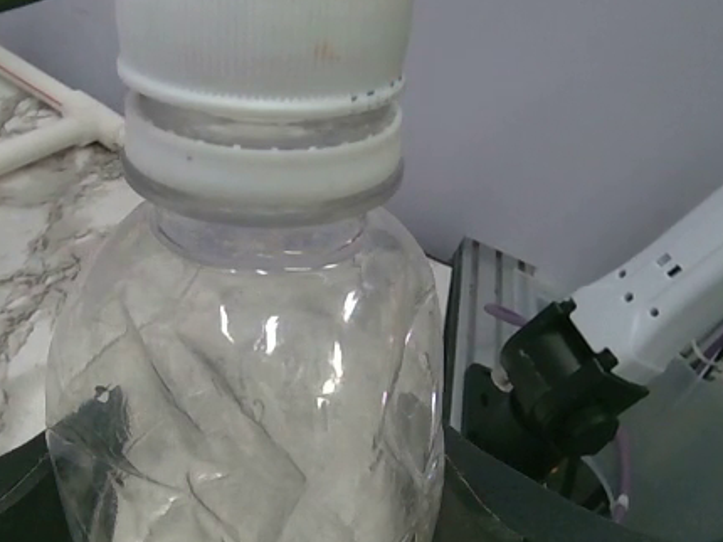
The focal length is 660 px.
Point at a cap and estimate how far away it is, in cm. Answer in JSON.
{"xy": [256, 15], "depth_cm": 5.5}
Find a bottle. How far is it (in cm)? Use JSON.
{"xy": [244, 381], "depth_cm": 7.2}
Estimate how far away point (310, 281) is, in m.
0.073
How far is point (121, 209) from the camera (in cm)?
61.2
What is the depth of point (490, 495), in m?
0.088
